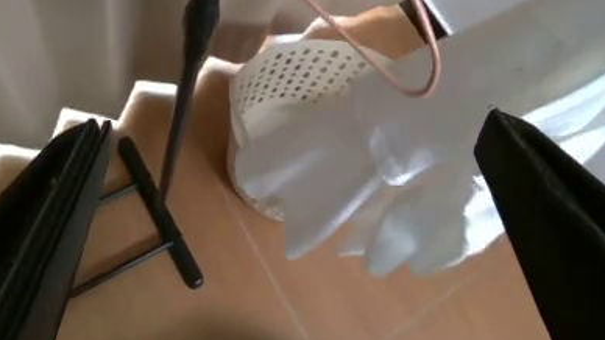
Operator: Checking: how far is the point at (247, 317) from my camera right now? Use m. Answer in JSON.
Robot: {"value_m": 1.23}
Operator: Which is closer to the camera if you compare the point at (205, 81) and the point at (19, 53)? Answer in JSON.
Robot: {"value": "point at (19, 53)"}
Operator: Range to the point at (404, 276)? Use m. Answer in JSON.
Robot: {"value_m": 1.39}
